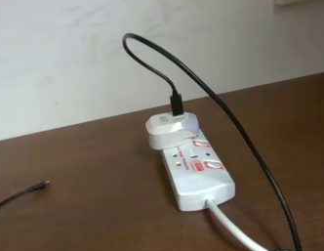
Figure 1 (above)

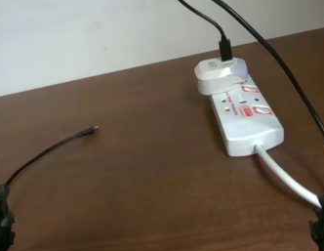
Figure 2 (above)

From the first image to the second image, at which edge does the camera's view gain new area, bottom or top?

bottom

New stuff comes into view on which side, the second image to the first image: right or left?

right

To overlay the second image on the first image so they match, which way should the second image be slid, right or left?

left

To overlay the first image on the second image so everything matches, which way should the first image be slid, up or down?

up

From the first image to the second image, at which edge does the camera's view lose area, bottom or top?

top

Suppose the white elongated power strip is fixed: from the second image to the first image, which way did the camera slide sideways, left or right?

right

